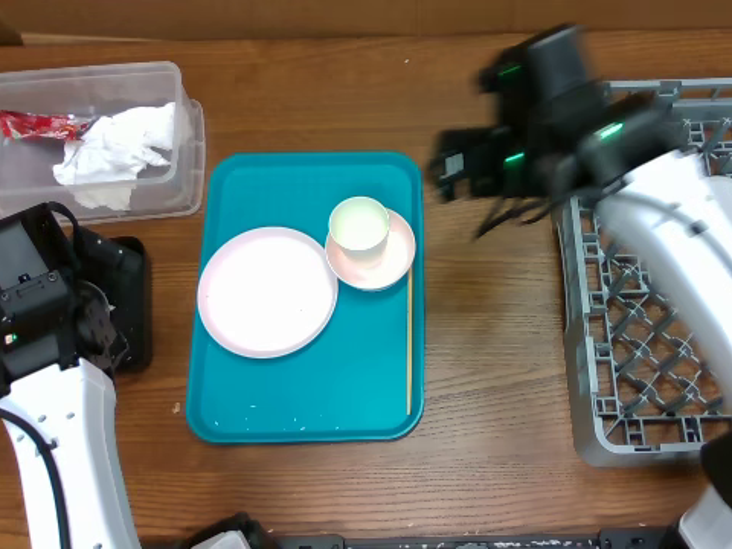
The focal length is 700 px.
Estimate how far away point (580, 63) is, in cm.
54.4
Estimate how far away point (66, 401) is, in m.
0.46
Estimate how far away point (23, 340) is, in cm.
49.0
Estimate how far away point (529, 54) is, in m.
0.55
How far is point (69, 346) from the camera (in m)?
0.48
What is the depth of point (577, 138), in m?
0.50
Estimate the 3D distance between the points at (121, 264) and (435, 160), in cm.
33.0
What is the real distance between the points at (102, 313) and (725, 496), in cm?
49.3
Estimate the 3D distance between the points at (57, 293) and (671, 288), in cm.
46.3
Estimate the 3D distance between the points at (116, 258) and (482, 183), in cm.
36.9
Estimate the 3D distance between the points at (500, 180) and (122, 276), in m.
0.38
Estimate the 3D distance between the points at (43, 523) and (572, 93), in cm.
47.0
